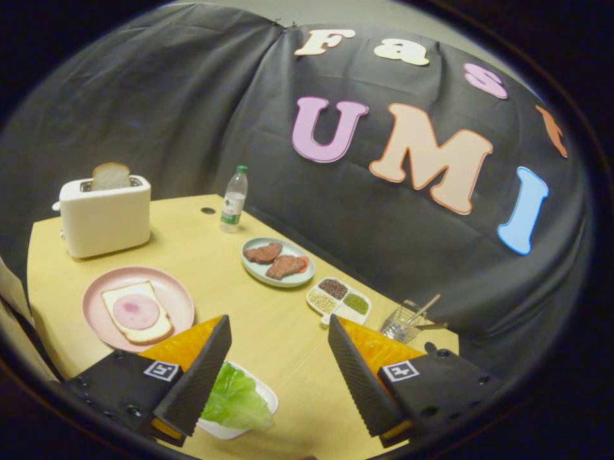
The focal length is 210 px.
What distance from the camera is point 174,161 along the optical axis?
0.714 metres

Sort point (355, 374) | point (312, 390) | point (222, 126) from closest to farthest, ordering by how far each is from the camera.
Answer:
1. point (355, 374)
2. point (312, 390)
3. point (222, 126)

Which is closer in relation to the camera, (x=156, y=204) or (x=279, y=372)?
(x=279, y=372)

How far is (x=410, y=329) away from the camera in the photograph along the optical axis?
14.61 inches

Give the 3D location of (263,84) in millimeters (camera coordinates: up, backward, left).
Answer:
(785, -733, 181)

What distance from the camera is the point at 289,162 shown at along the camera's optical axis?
77.1cm

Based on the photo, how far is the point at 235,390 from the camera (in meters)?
0.189

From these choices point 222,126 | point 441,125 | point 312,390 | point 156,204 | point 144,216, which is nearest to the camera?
point 312,390

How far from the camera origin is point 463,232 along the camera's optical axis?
0.502m

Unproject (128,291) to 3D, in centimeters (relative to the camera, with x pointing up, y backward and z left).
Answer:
(-11.9, -24.5, 30.1)

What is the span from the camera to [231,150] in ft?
2.823

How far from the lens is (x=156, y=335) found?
0.208 m

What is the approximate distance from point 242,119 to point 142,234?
2.437 feet

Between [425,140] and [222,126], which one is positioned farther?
[222,126]

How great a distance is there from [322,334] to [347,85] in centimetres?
88.0

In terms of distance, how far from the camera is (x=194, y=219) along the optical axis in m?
0.623

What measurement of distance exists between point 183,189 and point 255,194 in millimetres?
347

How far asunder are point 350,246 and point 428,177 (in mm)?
371

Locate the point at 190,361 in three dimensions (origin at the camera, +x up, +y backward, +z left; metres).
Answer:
(-0.071, -0.067, 0.053)

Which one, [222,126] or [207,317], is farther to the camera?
[222,126]

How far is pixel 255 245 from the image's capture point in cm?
57.7

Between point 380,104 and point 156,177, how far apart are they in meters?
0.909

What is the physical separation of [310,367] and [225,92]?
44.18 inches
